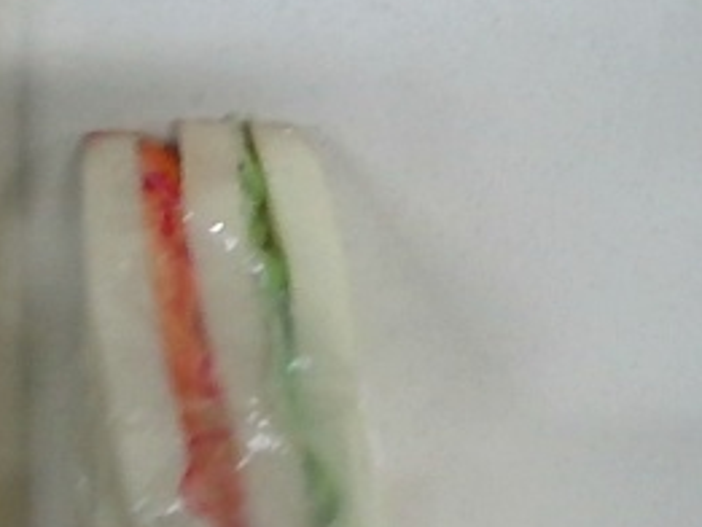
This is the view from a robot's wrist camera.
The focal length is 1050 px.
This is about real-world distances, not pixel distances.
The spot at 644,162 and the spot at 692,262 sit about 2.7 cm from each other.
Relative to the camera, the spot at 663,461 sits at a depth of 25.9 cm.
A straight line from the spot at 517,149 to the spot at 663,461 would be 8.6 cm long.
From where the picture was taken, the spot at 692,262 is about 24.8 cm away.
From the spot at 593,138 to the spot at 195,65 it is 9.0 cm.
Measured from the camera, the spot at 517,149 is 23.8 cm away.
